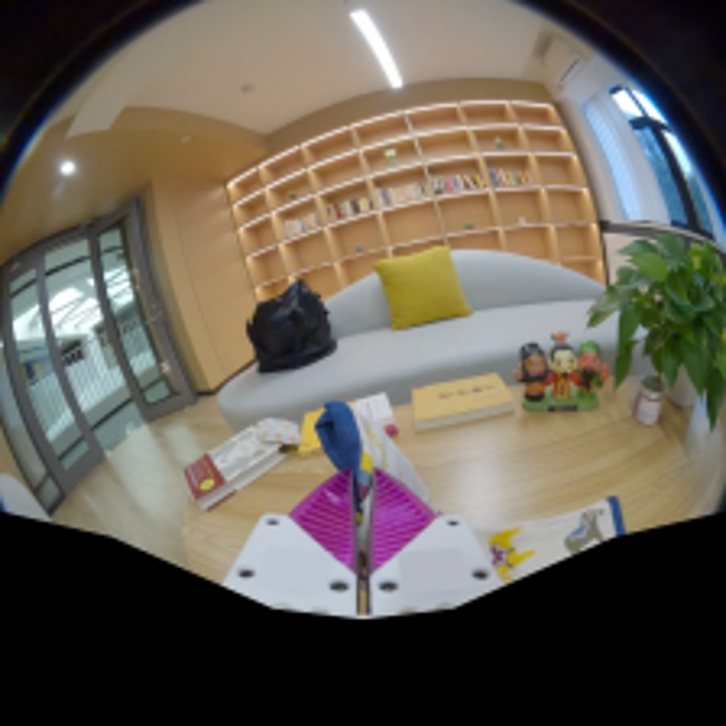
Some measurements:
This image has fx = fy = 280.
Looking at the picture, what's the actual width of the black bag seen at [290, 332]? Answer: The width across the black bag seen at [290, 332] works out to 0.34 m.
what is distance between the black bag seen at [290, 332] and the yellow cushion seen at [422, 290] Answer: The distance separating the black bag seen at [290, 332] and the yellow cushion seen at [422, 290] is roughly 0.67 m.
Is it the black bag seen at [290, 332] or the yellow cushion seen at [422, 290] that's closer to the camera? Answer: Between the yellow cushion seen at [422, 290] and the black bag seen at [290, 332], the nearer to the camera turns out to be the black bag.
